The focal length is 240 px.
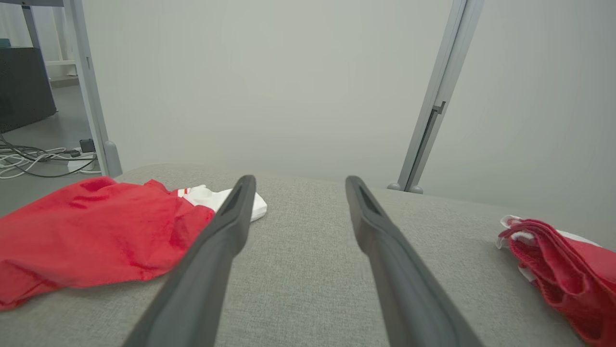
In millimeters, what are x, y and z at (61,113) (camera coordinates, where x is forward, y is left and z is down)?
(1556, 1729, -381)

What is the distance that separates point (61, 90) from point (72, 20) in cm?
219.5

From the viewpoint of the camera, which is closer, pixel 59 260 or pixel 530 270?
pixel 59 260

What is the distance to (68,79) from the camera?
2.261 m

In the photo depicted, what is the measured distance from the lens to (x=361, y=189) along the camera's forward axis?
0.095 meters

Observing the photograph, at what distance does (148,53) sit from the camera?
64.4 cm

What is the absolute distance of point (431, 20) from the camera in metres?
0.551

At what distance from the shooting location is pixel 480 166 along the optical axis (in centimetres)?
68.7

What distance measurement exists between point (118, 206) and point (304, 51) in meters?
0.539

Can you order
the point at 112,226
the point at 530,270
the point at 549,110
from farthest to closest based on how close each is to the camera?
the point at 549,110 > the point at 530,270 > the point at 112,226

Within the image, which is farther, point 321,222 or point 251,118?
point 251,118

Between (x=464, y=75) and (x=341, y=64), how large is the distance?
0.317m

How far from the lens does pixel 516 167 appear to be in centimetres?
67.6

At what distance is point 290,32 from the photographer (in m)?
0.591

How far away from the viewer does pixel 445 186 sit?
0.729 m

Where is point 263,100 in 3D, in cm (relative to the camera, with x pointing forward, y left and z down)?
(66.9, 12.7, -19.4)

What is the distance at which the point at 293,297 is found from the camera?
217 millimetres

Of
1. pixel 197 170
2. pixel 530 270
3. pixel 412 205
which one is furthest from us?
pixel 197 170

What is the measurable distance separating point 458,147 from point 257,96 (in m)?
0.595

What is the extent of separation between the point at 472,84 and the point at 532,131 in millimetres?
230

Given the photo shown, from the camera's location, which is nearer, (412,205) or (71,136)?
(412,205)

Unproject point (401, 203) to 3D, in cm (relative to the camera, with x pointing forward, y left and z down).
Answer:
(39.7, -15.8, 6.0)

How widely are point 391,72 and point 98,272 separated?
0.665m
